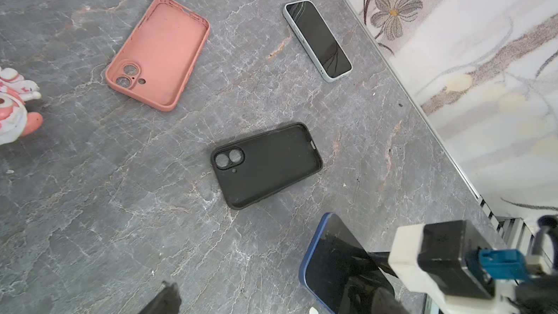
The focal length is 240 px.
Input: If I nudge the pale-rimmed phone horizontally to increase its separation from the gripper, does it move right or left? Format: JSON
Output: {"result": "right"}
Input: Which direction, right or left, do you sweep the pale-rimmed phone to get it closer to the gripper, as the camera sees it? Format: JSON
Output: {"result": "left"}
Input: In a 1x2 grid whose cells are indexed by increasing x, which cell contains the pink case @ (158, 53), column 0 or column 1? Format: JSON
Output: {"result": "column 0"}
